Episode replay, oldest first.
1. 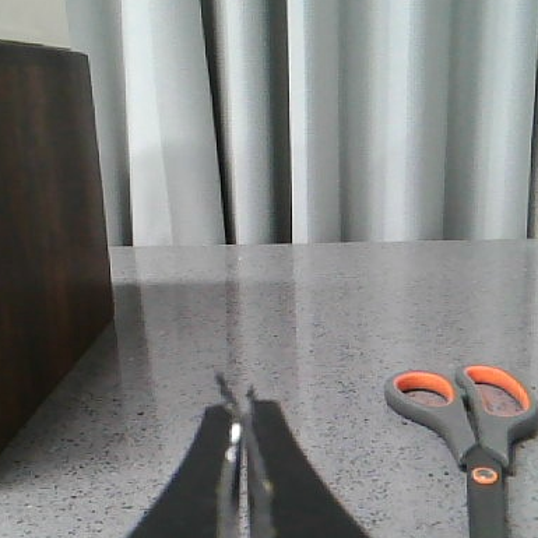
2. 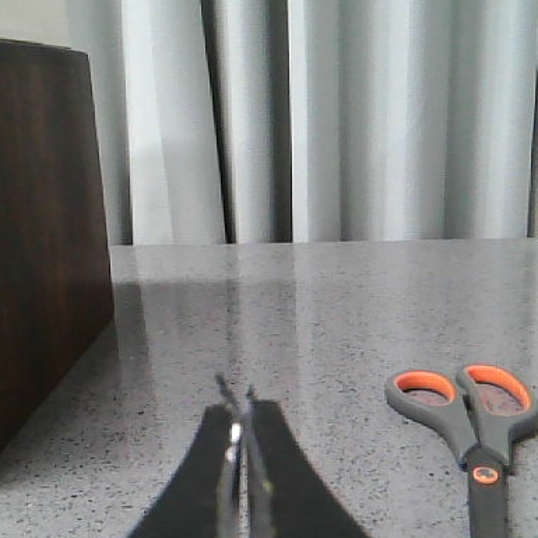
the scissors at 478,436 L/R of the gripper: Right.
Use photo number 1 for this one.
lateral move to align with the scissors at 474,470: Right by 10.6 cm.
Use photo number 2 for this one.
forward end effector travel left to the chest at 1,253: 23.6 cm.
